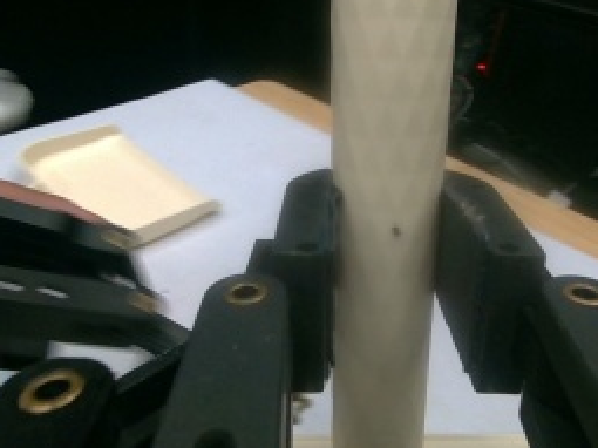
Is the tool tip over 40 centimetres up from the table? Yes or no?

No.

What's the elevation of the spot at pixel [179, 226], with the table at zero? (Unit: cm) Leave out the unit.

0.0

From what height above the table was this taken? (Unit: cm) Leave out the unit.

24.1

